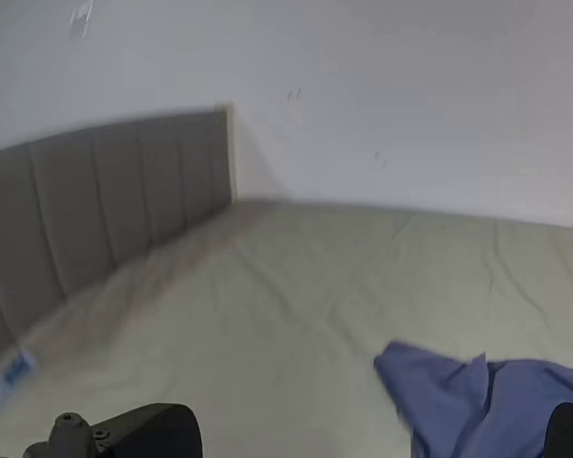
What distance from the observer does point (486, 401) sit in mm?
303

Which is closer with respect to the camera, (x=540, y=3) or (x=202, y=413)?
(x=202, y=413)

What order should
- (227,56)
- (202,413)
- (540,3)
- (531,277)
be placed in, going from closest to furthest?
(202,413) → (531,277) → (540,3) → (227,56)

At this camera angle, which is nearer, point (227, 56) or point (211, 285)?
point (211, 285)

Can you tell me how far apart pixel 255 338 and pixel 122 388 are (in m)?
0.230

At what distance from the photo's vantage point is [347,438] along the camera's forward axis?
30.6cm

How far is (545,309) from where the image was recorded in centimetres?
45.2

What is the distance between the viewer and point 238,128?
125.0 centimetres

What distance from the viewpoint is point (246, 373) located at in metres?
0.426

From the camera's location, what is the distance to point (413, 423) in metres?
0.300

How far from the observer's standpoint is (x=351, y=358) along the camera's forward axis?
0.430m

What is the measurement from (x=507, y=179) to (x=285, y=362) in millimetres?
997

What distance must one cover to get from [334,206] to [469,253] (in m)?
0.550

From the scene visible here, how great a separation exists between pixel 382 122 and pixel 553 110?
63.2 centimetres

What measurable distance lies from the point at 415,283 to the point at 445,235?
31.5 centimetres

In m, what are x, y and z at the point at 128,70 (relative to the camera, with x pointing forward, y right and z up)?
(1.356, -0.818, 0.765)

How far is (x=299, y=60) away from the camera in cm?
107.6

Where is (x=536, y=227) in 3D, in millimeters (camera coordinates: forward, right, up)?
(861, 859, 18)

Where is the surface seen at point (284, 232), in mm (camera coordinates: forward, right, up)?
(931, -7, -10)

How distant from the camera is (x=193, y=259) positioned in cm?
80.4

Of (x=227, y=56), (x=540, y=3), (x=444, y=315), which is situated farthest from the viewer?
(x=227, y=56)

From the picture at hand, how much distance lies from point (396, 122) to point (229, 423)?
102.0 cm

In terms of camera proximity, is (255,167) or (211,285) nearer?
(211,285)
